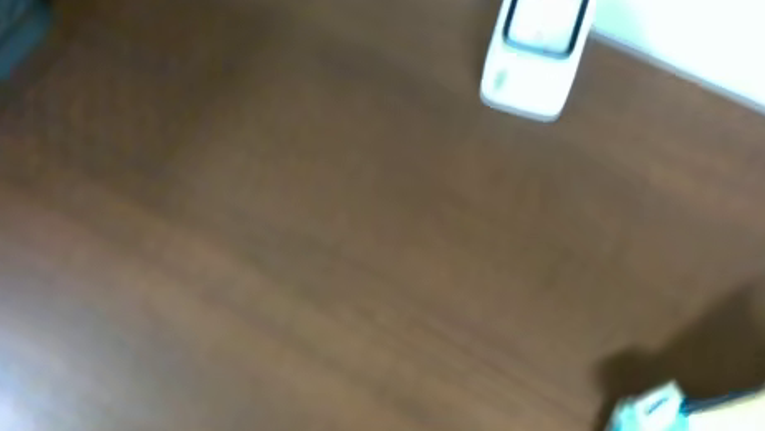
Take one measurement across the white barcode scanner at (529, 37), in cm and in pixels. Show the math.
Physical span ≈ 8.8 cm
Endpoints: (496, 28), (580, 53)
Span in the image = sqrt((580 - 496)^2 + (53 - 28)^2) = 88 px
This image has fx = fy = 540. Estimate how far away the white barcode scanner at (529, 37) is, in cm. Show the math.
Depth = focal length * physical span / span in the image = 540 * 8.8 / 88 = 54.0 cm
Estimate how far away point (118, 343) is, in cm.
50.6
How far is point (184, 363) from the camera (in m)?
0.500
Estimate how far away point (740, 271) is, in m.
0.538
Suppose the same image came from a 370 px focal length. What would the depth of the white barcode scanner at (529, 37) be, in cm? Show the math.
Depth = focal length * physical span / span in the image = 370 * 8.8 / 88 = 37.0 cm
